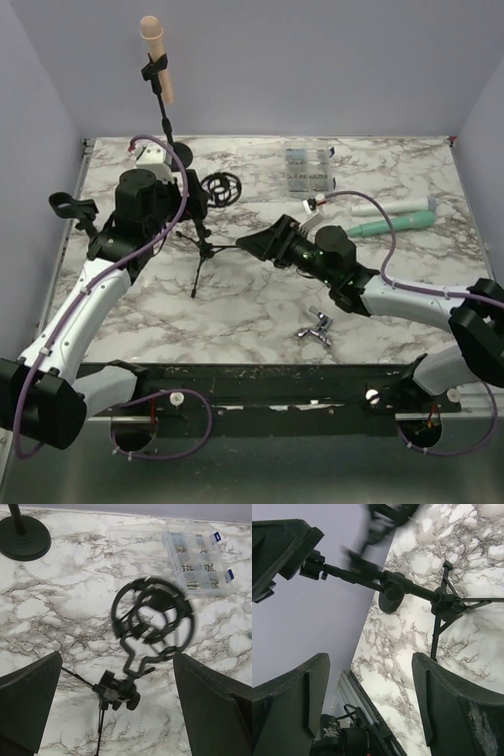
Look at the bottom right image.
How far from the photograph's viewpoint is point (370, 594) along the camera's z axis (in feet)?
2.264

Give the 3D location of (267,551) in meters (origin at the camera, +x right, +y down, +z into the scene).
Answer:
(-0.092, -0.066, 0.172)

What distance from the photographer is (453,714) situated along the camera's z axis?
0.070 meters

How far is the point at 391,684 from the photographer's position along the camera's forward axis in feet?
1.497

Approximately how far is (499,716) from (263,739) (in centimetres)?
6.9

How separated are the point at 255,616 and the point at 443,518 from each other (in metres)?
0.541

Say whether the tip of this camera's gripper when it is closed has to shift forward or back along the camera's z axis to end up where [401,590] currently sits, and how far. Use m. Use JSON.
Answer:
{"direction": "forward", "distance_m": 0.084}

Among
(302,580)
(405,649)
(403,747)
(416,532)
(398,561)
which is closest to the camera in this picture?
(403,747)

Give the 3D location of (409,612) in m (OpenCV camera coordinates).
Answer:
(0.070, -0.039, 0.460)

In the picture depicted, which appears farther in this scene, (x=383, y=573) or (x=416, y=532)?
(x=416, y=532)

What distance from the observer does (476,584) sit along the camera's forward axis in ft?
1.043

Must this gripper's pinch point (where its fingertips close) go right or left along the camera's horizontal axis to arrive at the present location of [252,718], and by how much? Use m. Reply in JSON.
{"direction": "left", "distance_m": 0.031}

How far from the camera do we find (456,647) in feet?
1.062

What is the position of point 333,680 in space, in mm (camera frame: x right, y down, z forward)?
(-158, 177, 725)

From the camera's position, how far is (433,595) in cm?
26.7

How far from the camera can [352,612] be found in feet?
2.239

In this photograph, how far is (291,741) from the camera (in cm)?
8.5

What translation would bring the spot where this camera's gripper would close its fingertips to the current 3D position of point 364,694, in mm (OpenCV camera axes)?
(-31, 153, 406)

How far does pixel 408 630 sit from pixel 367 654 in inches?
7.42

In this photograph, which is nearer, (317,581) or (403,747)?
(403,747)

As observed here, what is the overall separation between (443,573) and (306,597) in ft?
1.363

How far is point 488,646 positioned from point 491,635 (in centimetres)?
1.6

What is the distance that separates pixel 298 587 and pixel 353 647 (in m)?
0.266

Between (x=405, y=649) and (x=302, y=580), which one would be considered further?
(x=302, y=580)

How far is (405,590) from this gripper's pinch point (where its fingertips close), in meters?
0.124

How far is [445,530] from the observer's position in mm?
416

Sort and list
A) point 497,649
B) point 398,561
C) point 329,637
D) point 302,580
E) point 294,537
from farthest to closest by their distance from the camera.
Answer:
point 329,637, point 302,580, point 398,561, point 497,649, point 294,537
